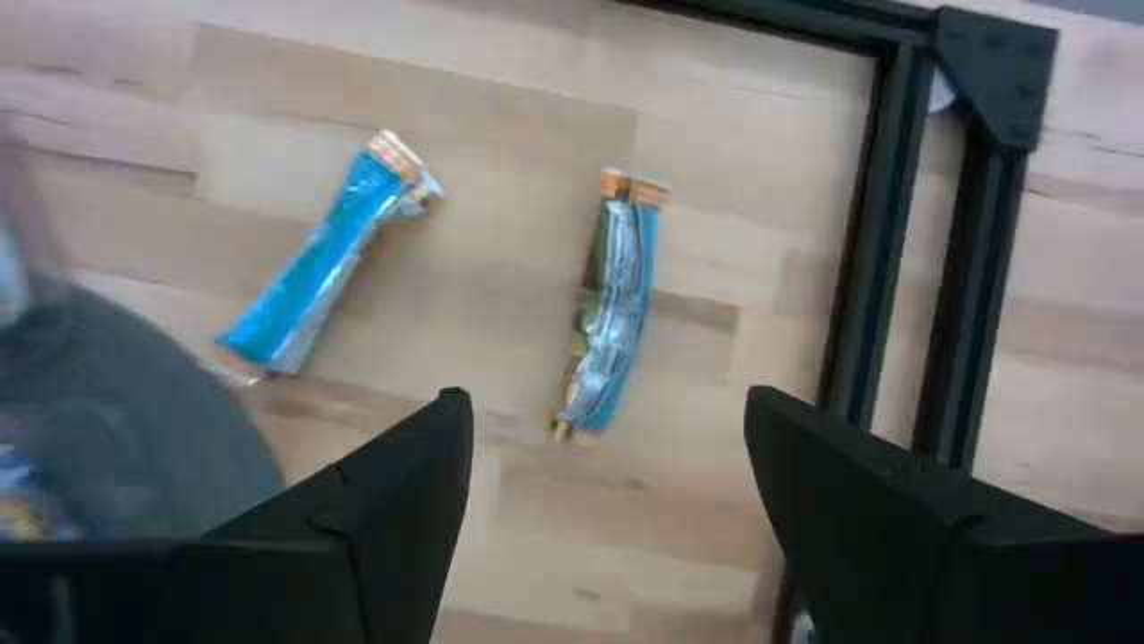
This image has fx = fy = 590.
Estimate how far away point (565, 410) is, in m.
0.282
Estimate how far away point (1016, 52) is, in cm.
28.0
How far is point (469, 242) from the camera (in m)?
0.292
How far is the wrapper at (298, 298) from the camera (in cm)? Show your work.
Actual size ~ 14.2 cm
Opposite edges: (232, 379), (415, 157)
Apparent size = sqrt((415 - 232)**2 + (379 - 157)**2) = 288 px
Depth = focal length * actual size / apparent size = 590 * 14.2 / 288 = 29.1 cm
